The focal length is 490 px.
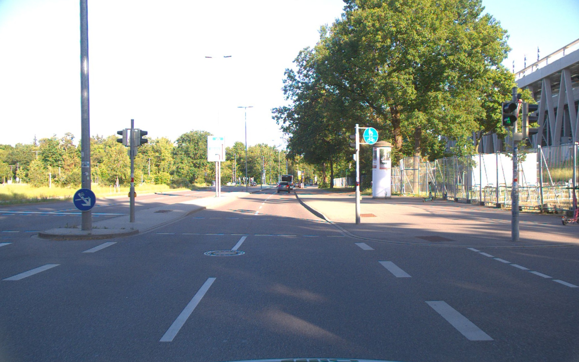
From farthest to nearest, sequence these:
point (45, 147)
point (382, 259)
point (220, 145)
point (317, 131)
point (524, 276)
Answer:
1. point (317, 131)
2. point (45, 147)
3. point (220, 145)
4. point (382, 259)
5. point (524, 276)

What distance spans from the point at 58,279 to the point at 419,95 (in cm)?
3852

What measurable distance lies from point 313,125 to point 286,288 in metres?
62.2

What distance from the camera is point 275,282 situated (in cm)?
732

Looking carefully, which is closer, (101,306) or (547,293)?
(101,306)

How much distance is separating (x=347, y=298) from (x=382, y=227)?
10.1 meters

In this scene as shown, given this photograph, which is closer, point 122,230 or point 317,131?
point 122,230

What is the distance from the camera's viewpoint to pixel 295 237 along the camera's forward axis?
1347 centimetres

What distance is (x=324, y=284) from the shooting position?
281 inches

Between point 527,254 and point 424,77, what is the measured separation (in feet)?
111

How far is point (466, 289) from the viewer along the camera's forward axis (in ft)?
22.1

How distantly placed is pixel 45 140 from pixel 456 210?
44311 millimetres

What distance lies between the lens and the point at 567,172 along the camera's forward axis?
1964 cm

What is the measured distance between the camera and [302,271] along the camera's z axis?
818 cm

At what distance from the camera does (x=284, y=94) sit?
239 feet

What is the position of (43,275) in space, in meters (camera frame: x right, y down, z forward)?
(-4.06, 1.50, 7.88)

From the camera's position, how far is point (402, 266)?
8.63m

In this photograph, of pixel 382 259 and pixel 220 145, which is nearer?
pixel 382 259

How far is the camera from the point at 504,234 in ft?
42.1

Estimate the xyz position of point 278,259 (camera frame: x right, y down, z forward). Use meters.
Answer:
(-0.30, 1.50, 9.37)

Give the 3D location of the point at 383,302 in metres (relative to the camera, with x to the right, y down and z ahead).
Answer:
(1.12, 1.49, 6.14)

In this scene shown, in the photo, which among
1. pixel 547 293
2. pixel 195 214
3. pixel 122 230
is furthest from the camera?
pixel 195 214

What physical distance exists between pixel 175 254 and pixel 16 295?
3910mm
